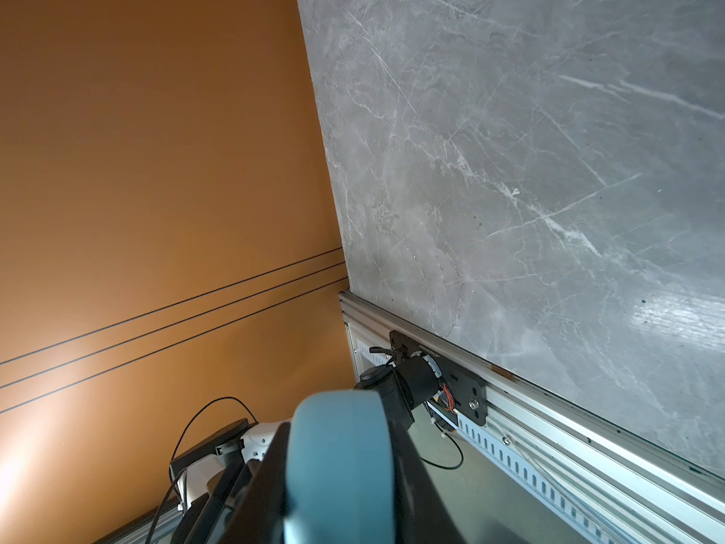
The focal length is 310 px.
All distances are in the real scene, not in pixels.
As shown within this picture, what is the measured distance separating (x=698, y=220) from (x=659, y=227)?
0.71 inches

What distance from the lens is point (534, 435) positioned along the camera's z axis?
1.235 feet

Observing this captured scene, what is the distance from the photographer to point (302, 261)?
0.689 metres

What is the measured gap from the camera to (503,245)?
0.332 metres

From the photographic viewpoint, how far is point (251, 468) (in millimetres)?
402

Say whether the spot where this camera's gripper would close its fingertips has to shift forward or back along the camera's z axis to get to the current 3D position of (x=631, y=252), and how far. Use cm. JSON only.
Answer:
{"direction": "forward", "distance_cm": 14.8}

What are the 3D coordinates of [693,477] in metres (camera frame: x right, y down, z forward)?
(0.253, 0.148, 0.258)

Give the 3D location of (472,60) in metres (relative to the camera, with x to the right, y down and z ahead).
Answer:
(0.106, -0.193, 0.298)

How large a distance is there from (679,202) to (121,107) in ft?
2.282

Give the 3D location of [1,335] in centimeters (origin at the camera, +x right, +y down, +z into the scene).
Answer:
(-57.2, 9.4, 44.5)

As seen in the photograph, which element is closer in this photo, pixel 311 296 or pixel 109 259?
pixel 109 259

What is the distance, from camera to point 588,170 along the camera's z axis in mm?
249

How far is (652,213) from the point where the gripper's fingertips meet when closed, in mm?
261

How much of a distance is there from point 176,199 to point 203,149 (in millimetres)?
101

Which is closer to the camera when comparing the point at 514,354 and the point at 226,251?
the point at 514,354

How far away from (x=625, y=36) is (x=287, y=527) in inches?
12.18

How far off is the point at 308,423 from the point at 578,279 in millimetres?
285

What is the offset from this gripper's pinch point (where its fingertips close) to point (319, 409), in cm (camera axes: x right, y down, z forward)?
(-0.5, -1.2, -1.1)

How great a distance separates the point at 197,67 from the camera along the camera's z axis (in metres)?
0.520

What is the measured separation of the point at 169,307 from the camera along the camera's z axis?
0.563m

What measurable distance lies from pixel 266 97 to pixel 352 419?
651 mm

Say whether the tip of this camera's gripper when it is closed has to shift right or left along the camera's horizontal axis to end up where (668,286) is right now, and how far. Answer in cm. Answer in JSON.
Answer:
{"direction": "right", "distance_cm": 22.3}

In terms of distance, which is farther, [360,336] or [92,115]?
[360,336]

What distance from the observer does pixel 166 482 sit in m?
0.614

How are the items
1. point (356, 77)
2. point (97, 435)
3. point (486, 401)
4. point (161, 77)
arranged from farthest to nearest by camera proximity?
point (97, 435) > point (161, 77) > point (356, 77) > point (486, 401)

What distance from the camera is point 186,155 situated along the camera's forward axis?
0.534m

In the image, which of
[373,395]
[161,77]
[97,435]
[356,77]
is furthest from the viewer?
[97,435]
